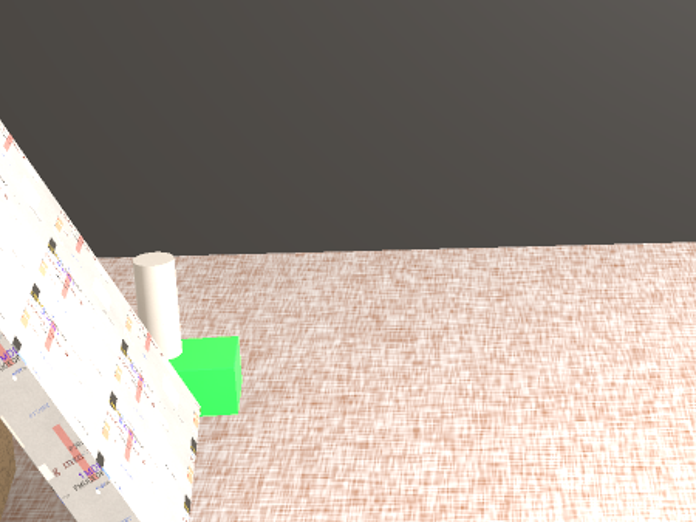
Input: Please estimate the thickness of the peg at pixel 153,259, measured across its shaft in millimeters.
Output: 18 millimetres
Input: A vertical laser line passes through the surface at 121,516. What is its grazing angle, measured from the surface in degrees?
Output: 0 deg
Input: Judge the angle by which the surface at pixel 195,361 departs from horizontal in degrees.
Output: 1 deg
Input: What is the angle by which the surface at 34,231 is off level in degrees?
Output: 62 deg
